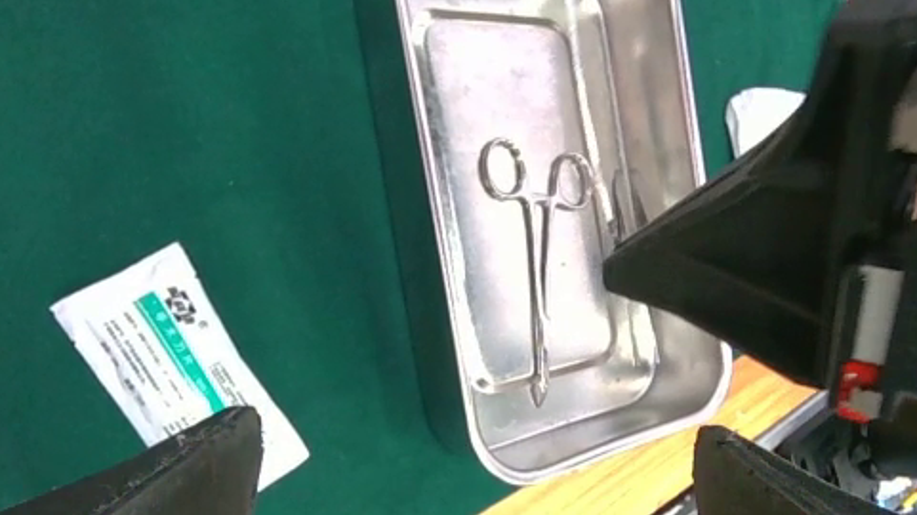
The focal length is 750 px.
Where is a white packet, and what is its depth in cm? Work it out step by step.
Position in the image: (145, 327)
Edges: (126, 416), (236, 348)
Span in the image = sqrt((236 - 126)^2 + (416 - 348)^2) = 129 px
Physical span: about 4.4 cm
Depth = focal length * physical span / span in the image = 750 * 4.4 / 129 = 25.6 cm
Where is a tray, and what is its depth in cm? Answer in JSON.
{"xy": [637, 374], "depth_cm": 38.7}
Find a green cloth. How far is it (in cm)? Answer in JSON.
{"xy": [111, 65], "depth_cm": 25.4}
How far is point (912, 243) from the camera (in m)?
0.155
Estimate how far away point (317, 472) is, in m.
0.290
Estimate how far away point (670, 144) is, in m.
0.387
